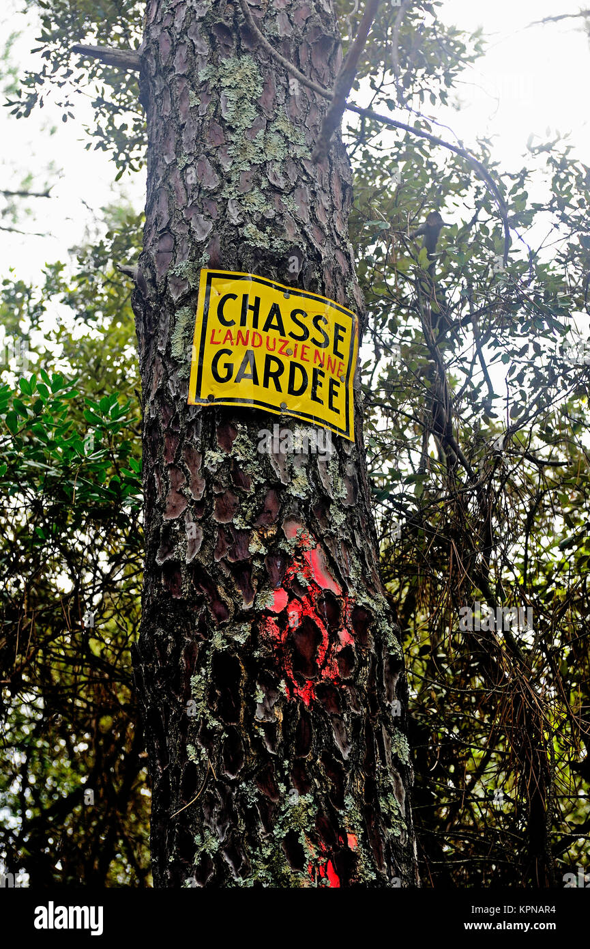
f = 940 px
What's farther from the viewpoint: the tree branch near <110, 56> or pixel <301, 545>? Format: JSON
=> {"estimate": "tree branch near <110, 56>"}
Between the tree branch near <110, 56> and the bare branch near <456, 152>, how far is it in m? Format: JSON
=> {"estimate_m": 0.65}
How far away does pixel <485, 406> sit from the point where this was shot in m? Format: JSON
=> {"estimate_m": 2.02}
